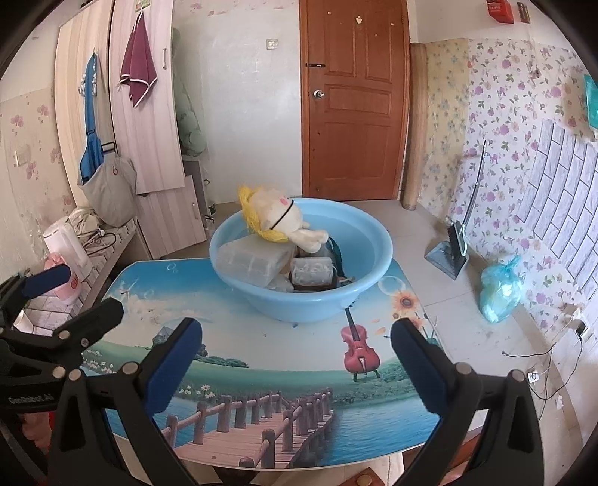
What is the depth value of pixel (227, 338) in cm?
About 28.4 cm.
How far does pixel (484, 321) lie from the point of view of this shot in cm?
About 83.6 cm.
What is the distance between the camera and pixel (197, 151) in cm?
About 114.7 cm.
What's the range from the camera to pixel (212, 363) in cm?
About 25.0 cm.
is the camera less than 250 cm away from pixel (409, 248)
Write 1 for yes and 0 for no.
1
Need depth of pixel (321, 391) from the camera. Report lengths in cm.
About 22.3 cm.
